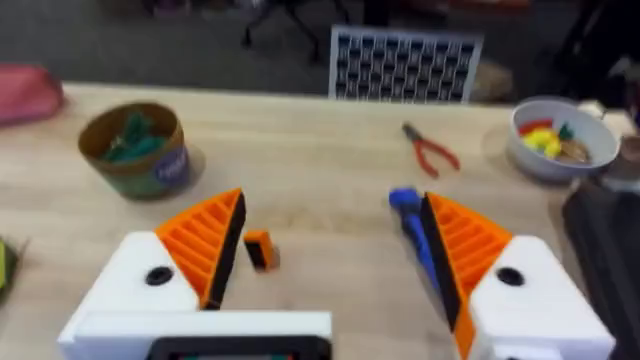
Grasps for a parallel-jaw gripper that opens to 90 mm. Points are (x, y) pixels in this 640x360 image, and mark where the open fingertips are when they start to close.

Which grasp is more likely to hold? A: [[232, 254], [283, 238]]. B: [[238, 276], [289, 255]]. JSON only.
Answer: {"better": "A", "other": "misses"}

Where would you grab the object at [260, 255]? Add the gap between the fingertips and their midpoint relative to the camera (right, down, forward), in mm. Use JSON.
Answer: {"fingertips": [[230, 258], [286, 236]], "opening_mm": 71, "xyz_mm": [-79, 89, 444]}

